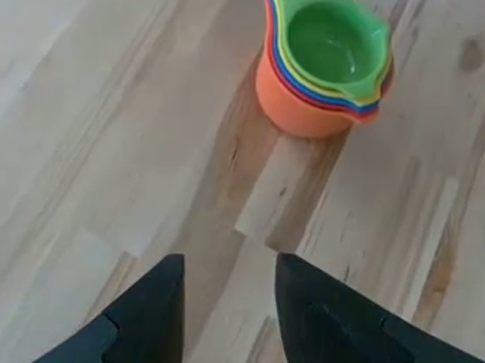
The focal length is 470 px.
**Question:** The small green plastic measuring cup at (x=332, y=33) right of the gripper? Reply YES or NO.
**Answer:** YES

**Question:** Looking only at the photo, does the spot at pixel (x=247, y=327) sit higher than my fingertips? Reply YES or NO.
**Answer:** NO

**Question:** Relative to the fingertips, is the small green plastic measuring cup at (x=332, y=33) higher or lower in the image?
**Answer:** higher

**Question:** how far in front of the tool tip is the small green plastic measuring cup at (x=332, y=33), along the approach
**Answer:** 22.3 centimetres

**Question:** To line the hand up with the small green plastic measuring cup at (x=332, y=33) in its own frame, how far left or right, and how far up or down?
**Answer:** right: 7.9 centimetres; up: 5.2 centimetres

